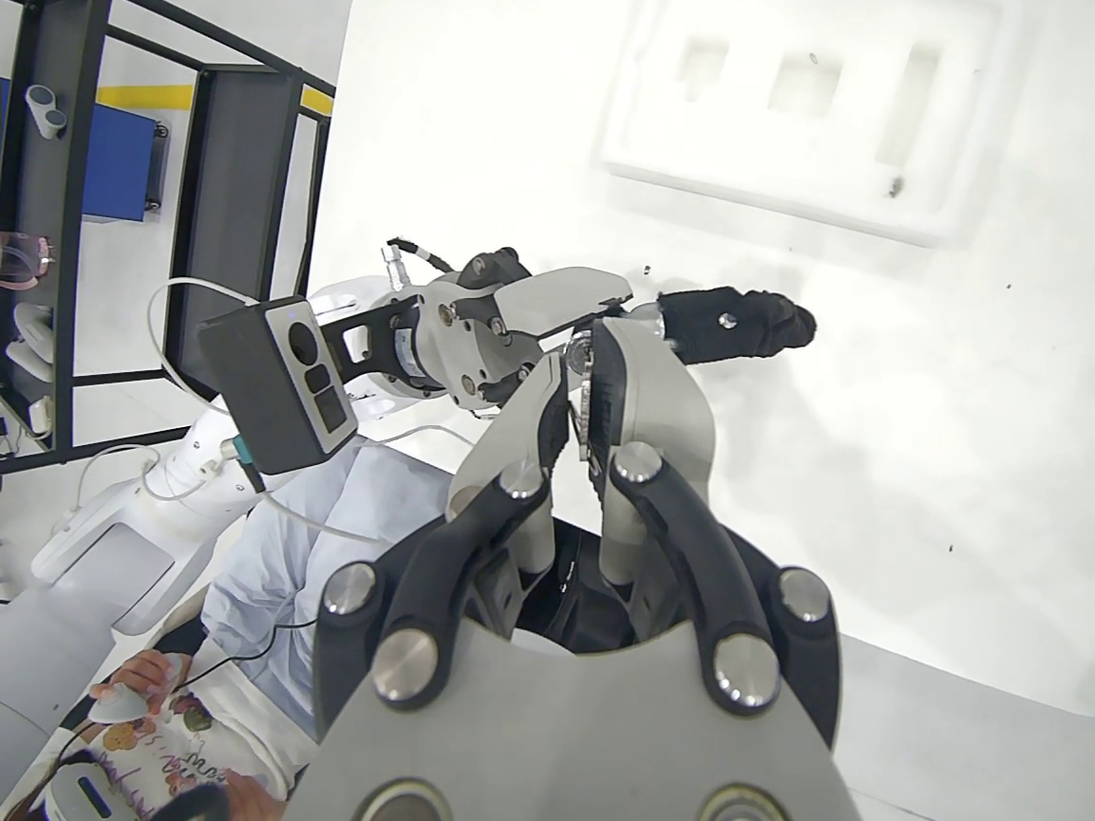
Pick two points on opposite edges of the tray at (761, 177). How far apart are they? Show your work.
Actual span ~ 32.0 cm
Edges: (629, 32), (998, 117)
Span in pixels = sqrt((998 - 629)**2 + (117 - 32)**2) = 379 px
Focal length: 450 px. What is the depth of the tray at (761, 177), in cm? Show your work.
Depth = focal length * actual span / span in pixels = 450 * 32.0 / 379 = 38.0 cm
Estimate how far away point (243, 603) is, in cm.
75.6
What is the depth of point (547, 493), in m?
0.087
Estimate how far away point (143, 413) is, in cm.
191.8
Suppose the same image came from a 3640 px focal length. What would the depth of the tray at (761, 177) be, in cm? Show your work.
Depth = focal length * actual span / span in pixels = 3640 * 32.0 / 379 = 307.3 cm
